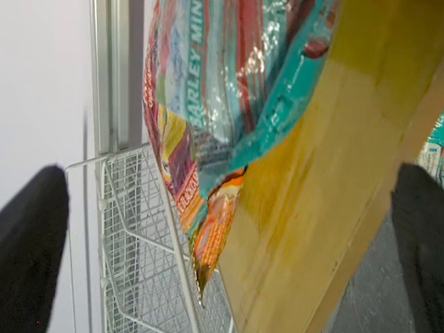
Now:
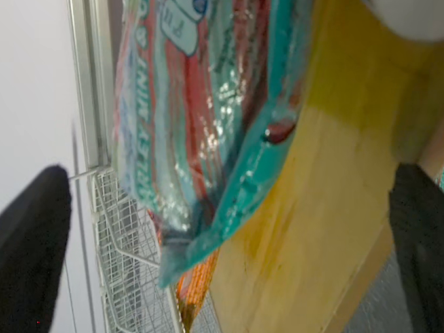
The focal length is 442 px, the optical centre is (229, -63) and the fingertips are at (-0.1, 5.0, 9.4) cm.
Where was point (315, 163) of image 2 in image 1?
[335, 110]
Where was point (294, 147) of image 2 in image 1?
[324, 75]
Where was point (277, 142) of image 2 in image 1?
[314, 57]
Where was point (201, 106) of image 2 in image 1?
[252, 22]
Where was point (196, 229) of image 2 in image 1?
[237, 142]
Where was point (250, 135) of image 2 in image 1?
[292, 50]
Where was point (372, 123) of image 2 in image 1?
[392, 57]
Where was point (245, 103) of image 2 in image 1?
[290, 19]
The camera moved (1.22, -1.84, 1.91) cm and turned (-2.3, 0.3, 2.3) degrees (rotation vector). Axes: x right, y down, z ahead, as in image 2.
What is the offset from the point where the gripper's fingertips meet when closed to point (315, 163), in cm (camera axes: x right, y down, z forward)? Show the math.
Same point in image 1: (335, 110)
Lens distortion: small
Corrected for the turn = (335, 110) rotated by (2.3, -0.3, -2.3) degrees = (337, 85)
Parallax in y = 85 - 163 = -78 px
Pixels from centre = 85 - (-63) = 148 px
Depth = (focal length · move down - pixels from centre · move ahead) / parallax = (442 · (-1.84) - 148 · 1.91) / (-78) = (-813.28 - 282.68) / (-78) = -1095.96 / (-78) = 14.1 cm
Right of the camera ≈ 2.7 cm
Down from the camera ≈ 6.8 cm
From the fingertips = (right, down, depth) - fingertips = (2.7, 6.8, 14.1) - (-0.1, 5.0, 9.4) = (2.8, 1.8, 4.7) cm
Would closing now pinch that exact spot? no
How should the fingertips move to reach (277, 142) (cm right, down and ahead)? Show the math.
Same point in image 1: (314, 57)
Lens distortion: small
Corrected for the turn = (314, 57) rotated by (2.3, -0.3, -2.3) degrees = (315, 35)
Parallax in y = 35 - 142 = -107 px
Pixels from centre = 35 - (-63) = 98 px
Depth = (focal length · move down - pixels from centre · move ahead) / parallax = (442 · (-1.84) - 98 · 1.91) / (-107) = (-813.28 - 187.18) / (-107) = -1000.46 / (-107) = 9.4 cm
Right of the camera ≈ 1.0 cm
Down from the camera ≈ 4.1 cm
From the fingertips = (right, down, depth) - fingertips = (1.0, 4.1, 9.4) - (-0.1, 5.0, 9.4) = (1.1, -0.9, 0.0) cm
Would closing now pinch that exact spot? yes
